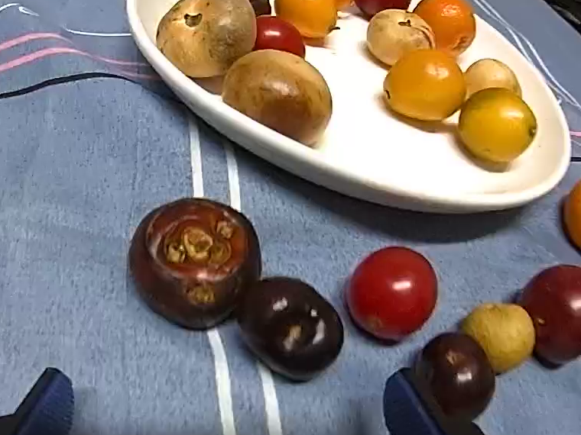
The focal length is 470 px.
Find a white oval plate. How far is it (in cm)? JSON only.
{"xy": [373, 156], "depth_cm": 20.2}
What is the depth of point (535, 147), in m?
0.215
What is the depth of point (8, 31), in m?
0.211
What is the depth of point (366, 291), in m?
0.143
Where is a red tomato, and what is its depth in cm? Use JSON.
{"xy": [394, 291], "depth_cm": 14.0}
